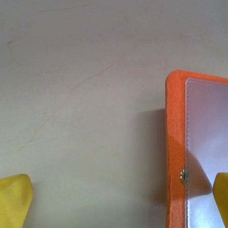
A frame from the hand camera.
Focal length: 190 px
How far should the hand move laterally to line up with the snap button at [184, 176]?
Options: right: 2.9 centimetres | left: 2.9 centimetres
Answer: right: 2.9 centimetres
